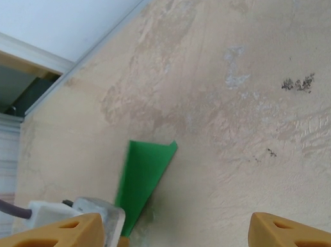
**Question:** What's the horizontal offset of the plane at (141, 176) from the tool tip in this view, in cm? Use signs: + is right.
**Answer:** -5.4

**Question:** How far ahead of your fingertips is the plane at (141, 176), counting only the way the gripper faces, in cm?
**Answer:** 24.2

